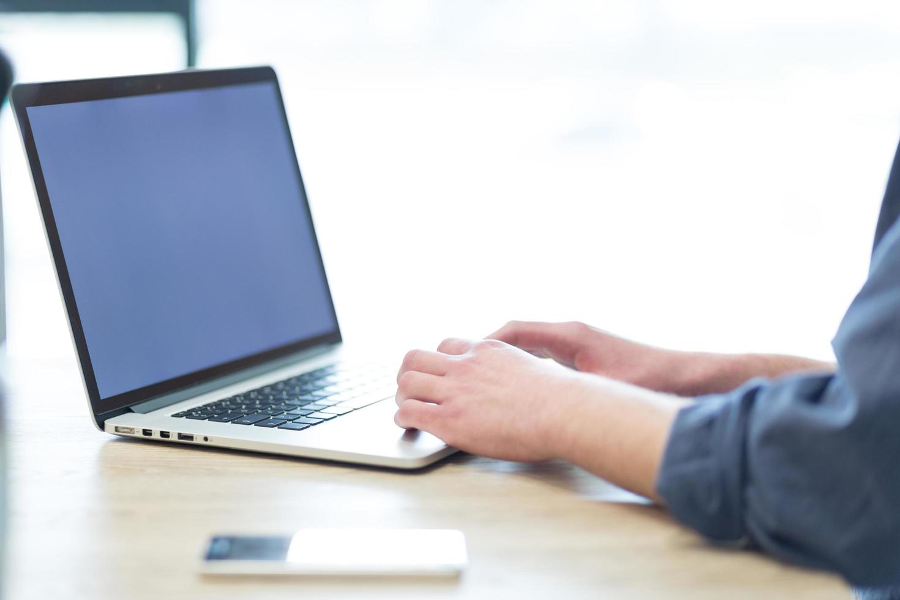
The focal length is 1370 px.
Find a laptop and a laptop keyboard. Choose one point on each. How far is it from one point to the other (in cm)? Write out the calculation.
Laptop: at (199, 268), depth ≈ 98.4 cm
Laptop keyboard: at (300, 398), depth ≈ 92.0 cm
Offset in the image plane ≈ 11.9 cm
Depth offset = 98.4 − 92.0 = 6.4 cm
Straight-line distance = √(offset in the image plane² + depth offset²) = √(11.9² + 6.4²) = 13.5 cm
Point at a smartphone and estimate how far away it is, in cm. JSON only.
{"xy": [340, 552], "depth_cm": 70.4}
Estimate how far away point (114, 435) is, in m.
0.893
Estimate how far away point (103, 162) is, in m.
0.924
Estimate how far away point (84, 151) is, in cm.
91.3
